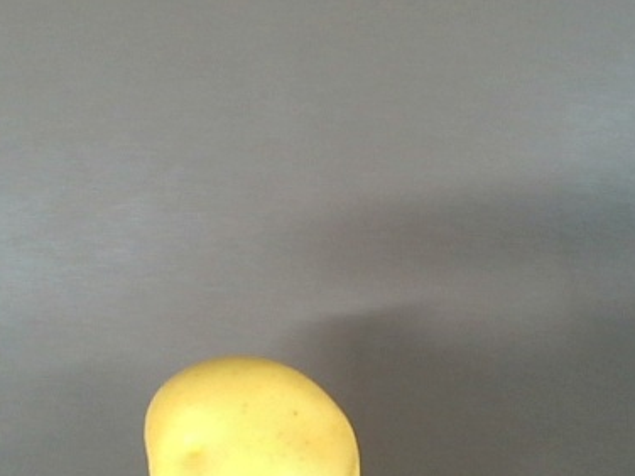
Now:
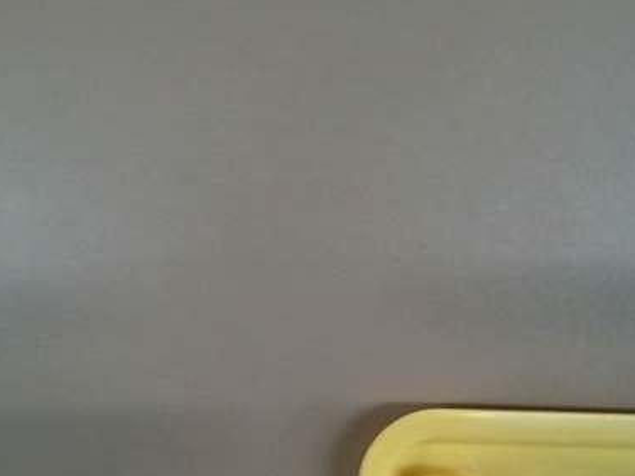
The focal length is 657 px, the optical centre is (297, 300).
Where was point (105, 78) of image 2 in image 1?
out of view
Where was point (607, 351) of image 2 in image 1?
out of view
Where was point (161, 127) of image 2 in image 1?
out of view
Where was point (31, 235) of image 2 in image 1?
[586, 159]
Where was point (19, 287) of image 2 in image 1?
[578, 230]
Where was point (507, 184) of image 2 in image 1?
out of view
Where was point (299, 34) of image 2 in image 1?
out of view
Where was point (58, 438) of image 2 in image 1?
out of view
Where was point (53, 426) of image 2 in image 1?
out of view
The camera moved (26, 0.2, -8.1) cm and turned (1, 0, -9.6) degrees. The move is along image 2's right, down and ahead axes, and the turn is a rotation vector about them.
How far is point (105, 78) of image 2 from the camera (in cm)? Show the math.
Match in image 1: out of view, so can't triangulate
Depth by eye ≈ 33.5 cm
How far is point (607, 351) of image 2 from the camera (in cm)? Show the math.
Match in image 1: out of view, so can't triangulate
Depth by eye ≈ 33.4 cm
